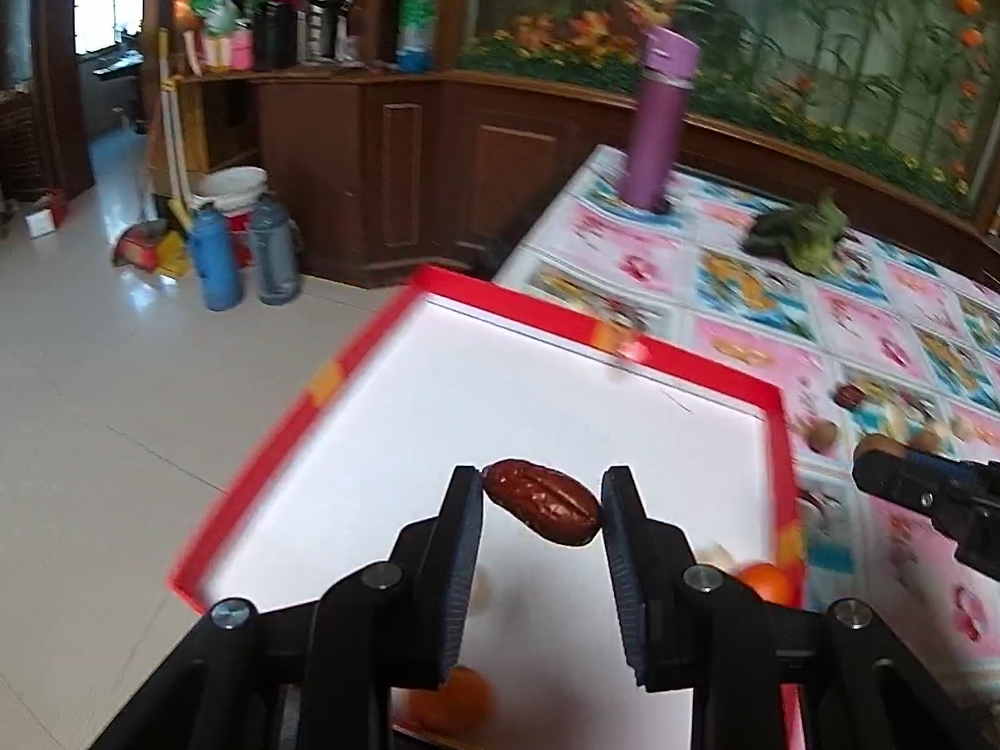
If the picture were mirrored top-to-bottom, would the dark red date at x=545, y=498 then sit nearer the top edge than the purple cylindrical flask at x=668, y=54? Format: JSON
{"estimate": "yes"}

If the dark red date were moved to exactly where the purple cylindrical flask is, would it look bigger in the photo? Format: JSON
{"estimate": "no"}

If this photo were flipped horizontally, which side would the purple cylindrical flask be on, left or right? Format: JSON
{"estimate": "left"}

